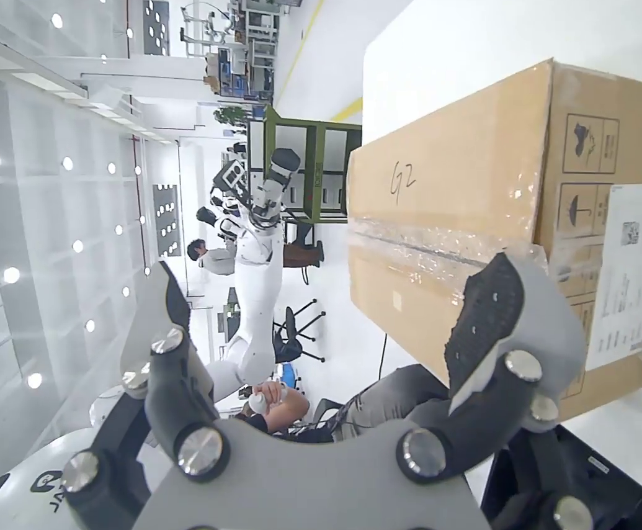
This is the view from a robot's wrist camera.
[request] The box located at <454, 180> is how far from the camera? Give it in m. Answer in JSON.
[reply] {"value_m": 0.22}
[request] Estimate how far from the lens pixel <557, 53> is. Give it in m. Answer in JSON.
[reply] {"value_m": 0.27}
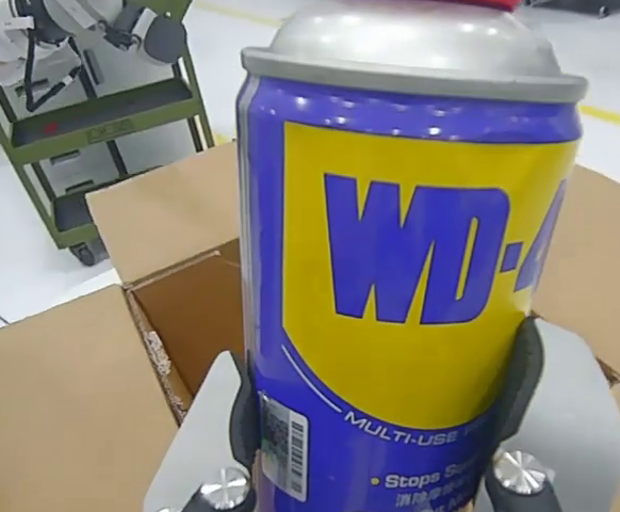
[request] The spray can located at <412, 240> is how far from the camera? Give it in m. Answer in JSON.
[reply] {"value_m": 0.08}
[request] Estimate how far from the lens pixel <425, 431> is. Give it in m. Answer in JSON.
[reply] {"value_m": 0.09}
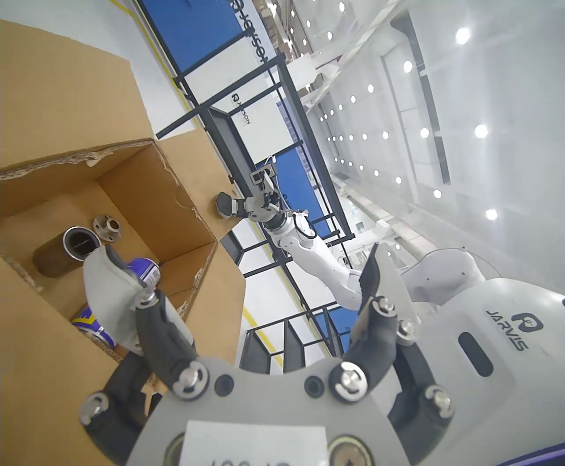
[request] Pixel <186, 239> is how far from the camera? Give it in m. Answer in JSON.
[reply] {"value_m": 0.43}
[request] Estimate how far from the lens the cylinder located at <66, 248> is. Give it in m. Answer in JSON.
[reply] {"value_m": 0.24}
